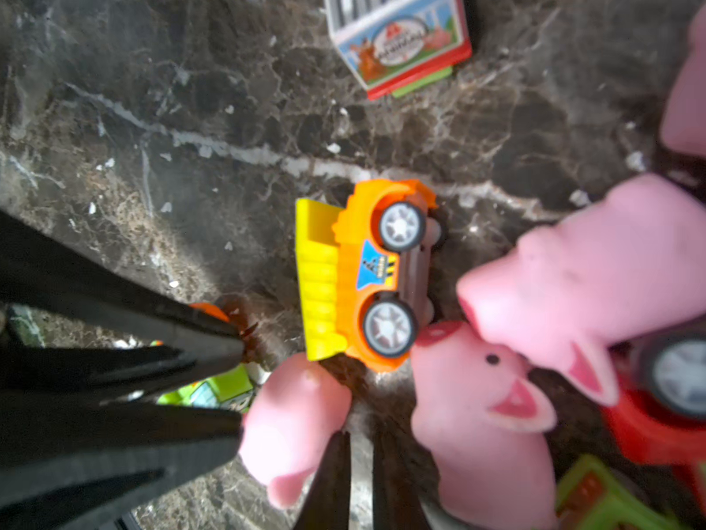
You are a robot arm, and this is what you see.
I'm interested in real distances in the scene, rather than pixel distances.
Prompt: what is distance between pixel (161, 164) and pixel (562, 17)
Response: Just about 16.6 centimetres.

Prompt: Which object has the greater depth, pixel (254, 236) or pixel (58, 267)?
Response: It's pixel (254, 236).

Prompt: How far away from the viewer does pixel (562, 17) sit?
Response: The camera is 7.7 centimetres from pixel (562, 17).

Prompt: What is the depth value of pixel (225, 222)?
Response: I'd say 13.2 centimetres.

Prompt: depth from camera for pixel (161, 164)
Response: 14.9 centimetres.

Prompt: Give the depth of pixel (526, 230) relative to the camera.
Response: Approximately 8.2 centimetres.

